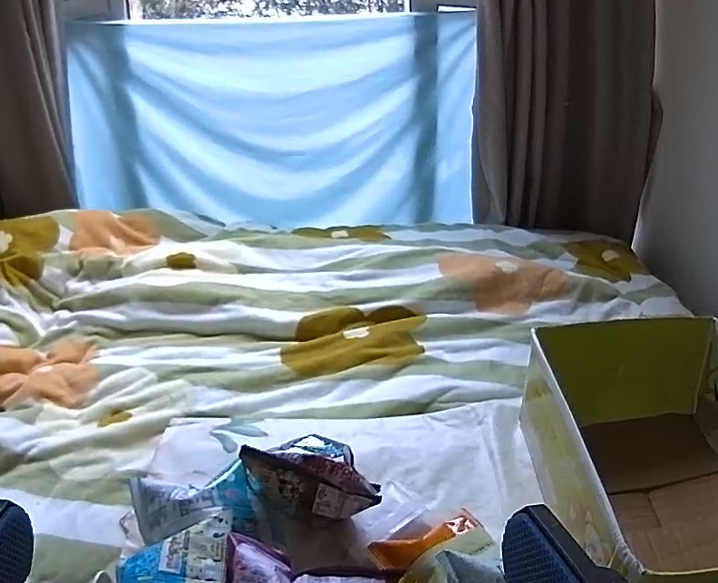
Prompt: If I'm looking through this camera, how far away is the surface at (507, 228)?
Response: approximately 166.9 cm

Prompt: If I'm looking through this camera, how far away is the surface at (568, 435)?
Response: approximately 47.0 cm

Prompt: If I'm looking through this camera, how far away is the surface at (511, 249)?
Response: approximately 146.9 cm

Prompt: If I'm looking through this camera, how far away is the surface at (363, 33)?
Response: approximately 153.4 cm

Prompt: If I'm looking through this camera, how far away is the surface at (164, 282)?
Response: approximately 119.6 cm

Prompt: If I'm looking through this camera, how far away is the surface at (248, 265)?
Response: approximately 130.8 cm

